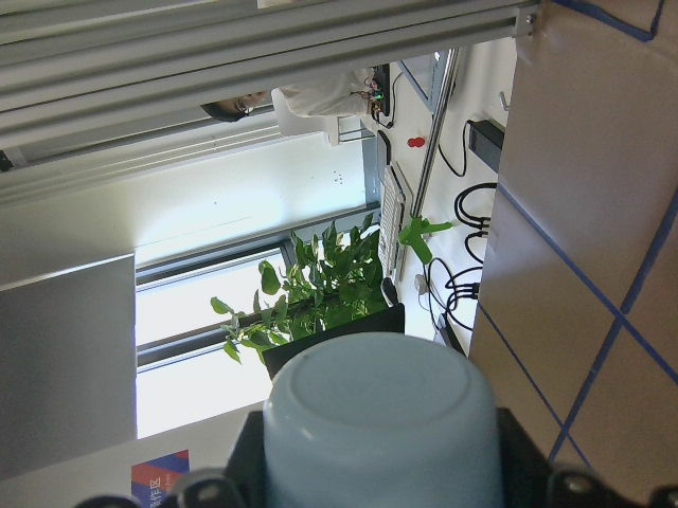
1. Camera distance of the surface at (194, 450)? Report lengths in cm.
Its depth is about 259.0 centimeters.
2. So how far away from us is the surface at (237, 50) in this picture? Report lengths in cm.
Close to 41.8 centimeters.
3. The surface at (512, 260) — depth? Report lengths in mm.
That's 673 millimeters.
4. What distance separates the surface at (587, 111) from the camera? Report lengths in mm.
That's 459 millimeters.
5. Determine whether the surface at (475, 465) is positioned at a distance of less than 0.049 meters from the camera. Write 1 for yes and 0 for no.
0
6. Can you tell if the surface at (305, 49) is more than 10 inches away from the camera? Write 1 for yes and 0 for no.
1
